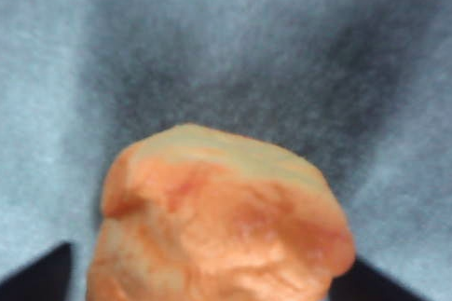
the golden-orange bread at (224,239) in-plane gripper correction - 0.2 in to the right, 1.1 in up
